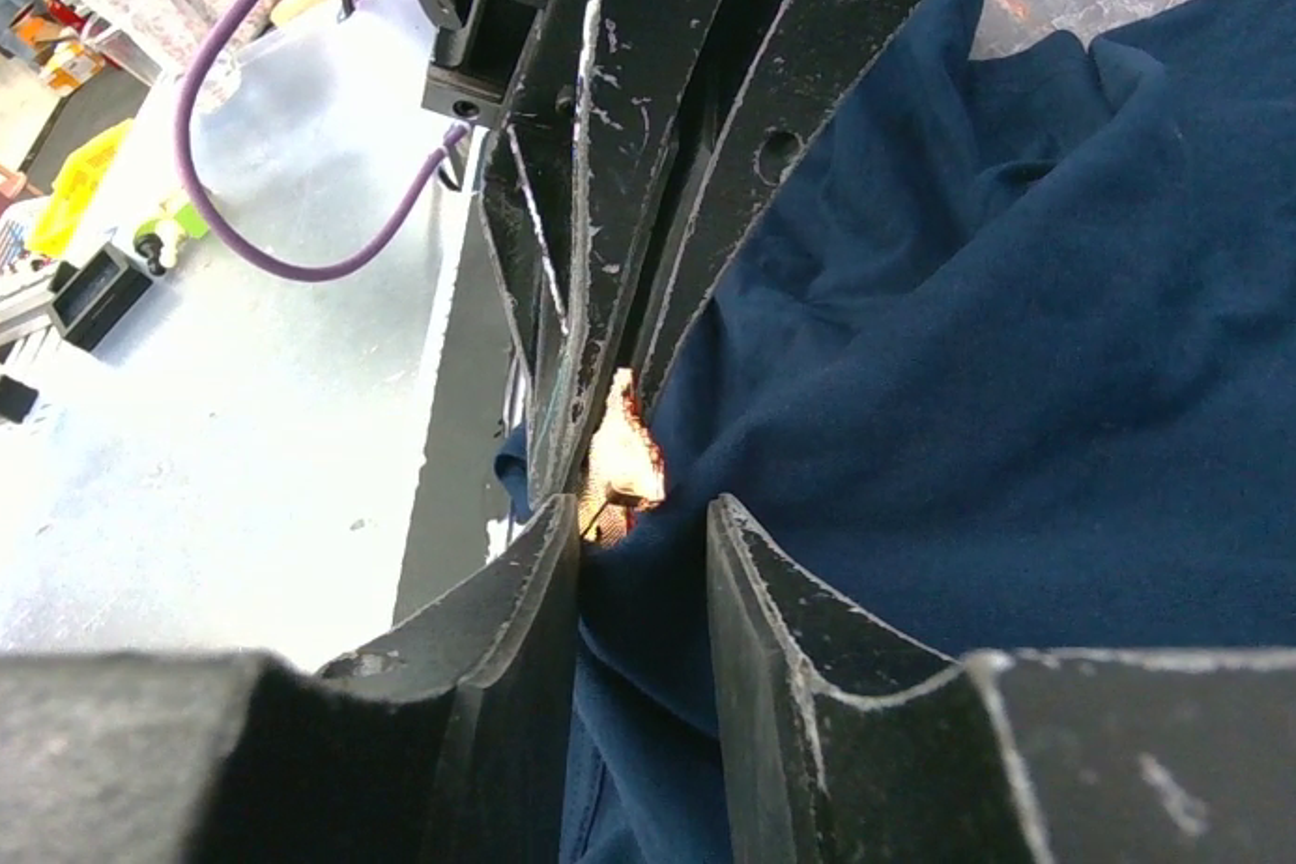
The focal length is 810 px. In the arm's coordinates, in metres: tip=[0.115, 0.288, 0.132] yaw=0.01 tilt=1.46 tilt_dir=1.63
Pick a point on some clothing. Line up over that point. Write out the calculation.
Clothing: at (1061, 386)
Where the gripper would land: (661, 525)
Error right in the image ≈ 0.087 m
Error up in the image ≈ 0.071 m
Image right, in the arm's axes = (cos(yaw), sin(yaw)) = (cos(0.01), sin(0.01)) = (1.000, 0.010)
Image up, in the arm's axes = (-sin(yaw), cos(yaw)) = (-0.010, 1.000)
Move = error right × image right + error up × image up = 0.087 × (1.000, 0.010) + 0.071 × (-0.010, 1.000) = (0.086, 0.072) m
New position = tip + move = (0.115, 0.288) + (0.086, 0.072) = (0.201, 0.360) m
Distance to move = √(0.086² + 0.072²) = 0.112 m
Already lined up (within 0.02 m)? 0.112 ≥ 0.02, so no
